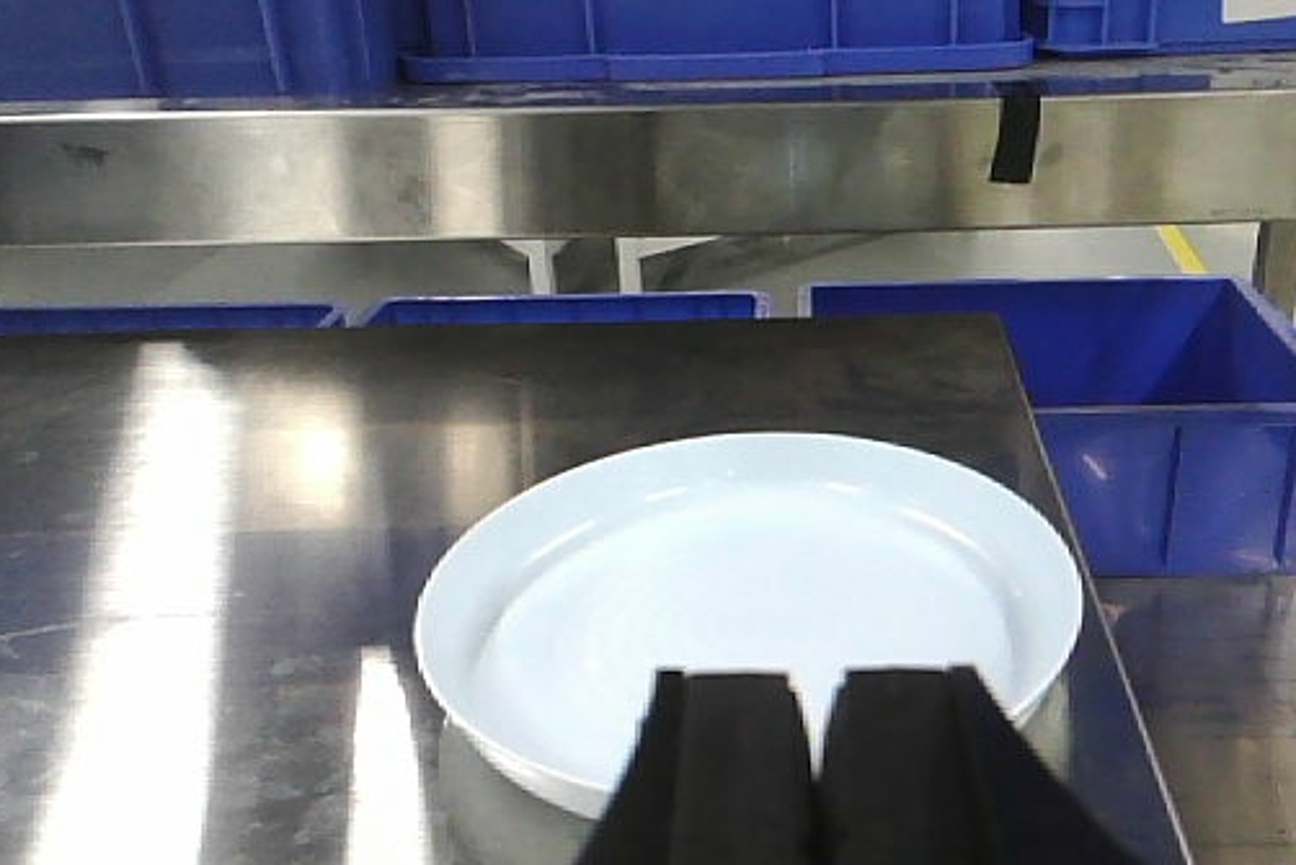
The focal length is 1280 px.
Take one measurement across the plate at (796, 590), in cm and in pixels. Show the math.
Real size: about 18.2 cm
Edge pixels: (424, 674), (1054, 533)
Apparent size = sqrt((1054 - 424)^2 + (674 - 533)^2) = 646 px
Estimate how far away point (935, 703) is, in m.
0.108
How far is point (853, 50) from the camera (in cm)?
69.5
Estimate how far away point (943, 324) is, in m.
0.595
